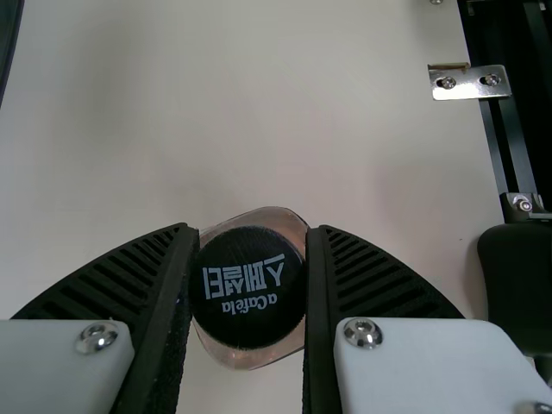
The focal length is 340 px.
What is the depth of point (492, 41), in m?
0.328
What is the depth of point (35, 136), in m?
0.319
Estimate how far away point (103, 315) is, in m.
0.080
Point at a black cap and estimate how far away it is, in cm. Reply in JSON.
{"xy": [247, 280], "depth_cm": 10.9}
